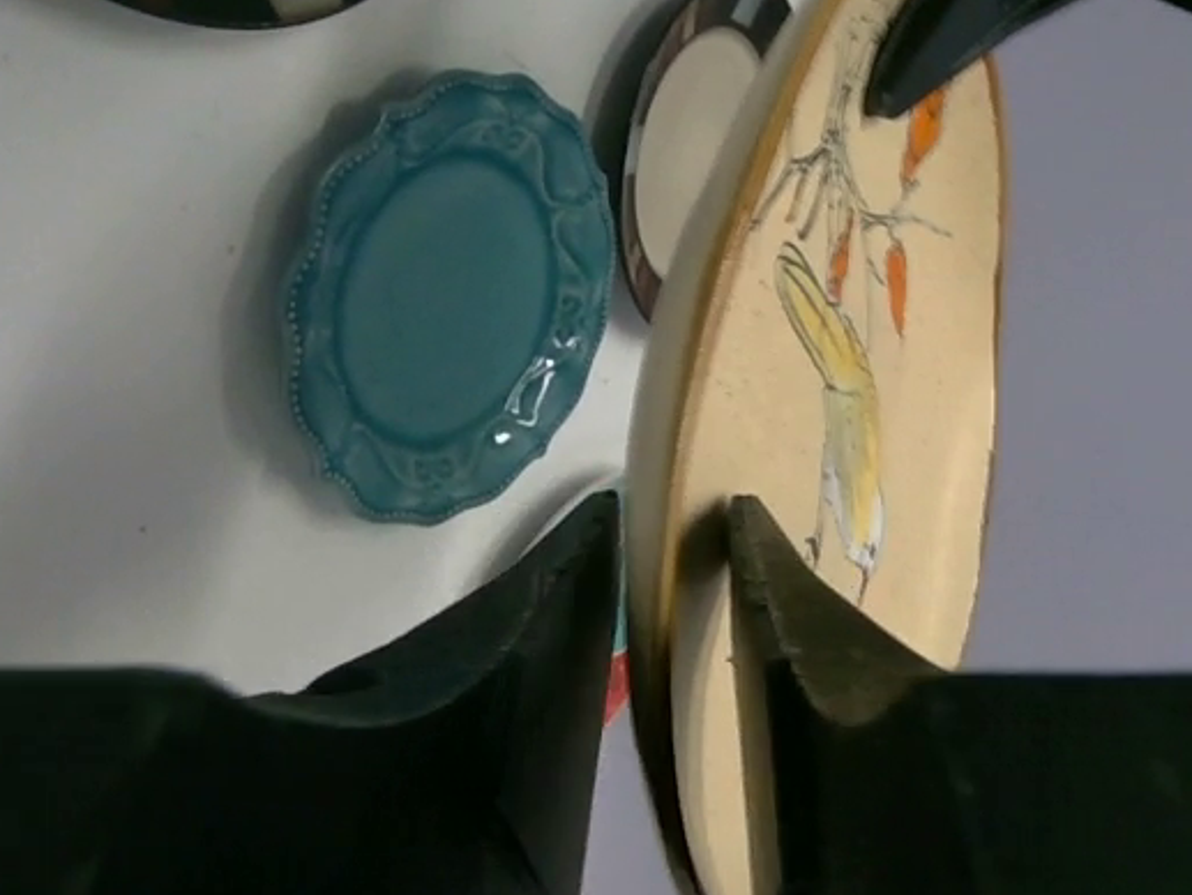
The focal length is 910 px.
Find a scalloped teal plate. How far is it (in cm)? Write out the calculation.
Location: (446, 301)
Edge pixels: (380, 520), (518, 75)
Size in pixels = sqrt((518 - 380)**2 + (520 - 75)**2) = 466 px
True size ~ 20.2 cm
Distance = focal length * true size / size in pixels = 910 * 20.2 / 466 = 39.4 cm
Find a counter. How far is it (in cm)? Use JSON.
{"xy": [155, 310], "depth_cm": 30.5}
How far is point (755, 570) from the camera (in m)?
0.11
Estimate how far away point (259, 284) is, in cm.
33.5
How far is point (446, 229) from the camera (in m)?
0.40
